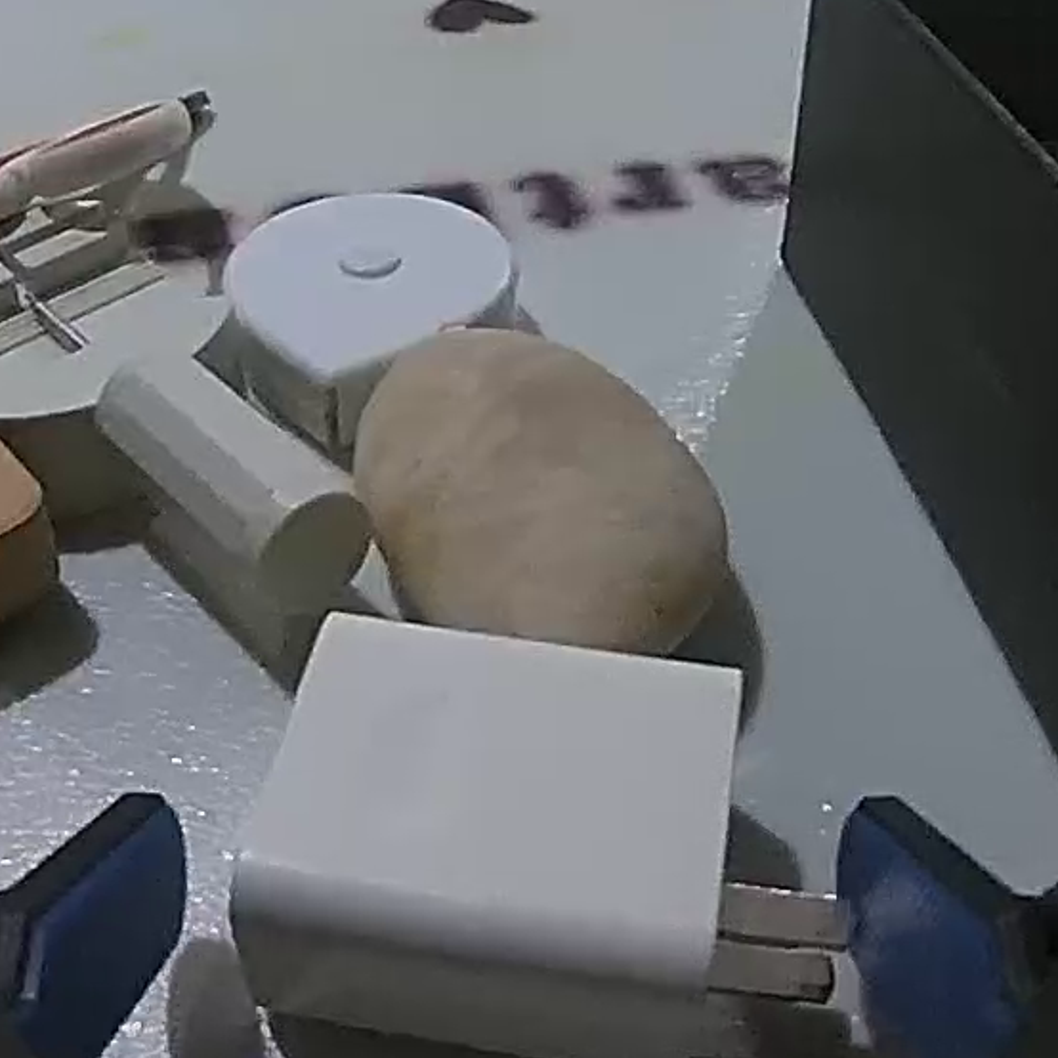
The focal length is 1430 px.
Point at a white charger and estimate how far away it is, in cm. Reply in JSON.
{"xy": [489, 833], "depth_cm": 14.6}
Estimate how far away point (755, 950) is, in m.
0.141
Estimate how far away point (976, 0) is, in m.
0.246
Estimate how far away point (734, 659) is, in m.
0.201
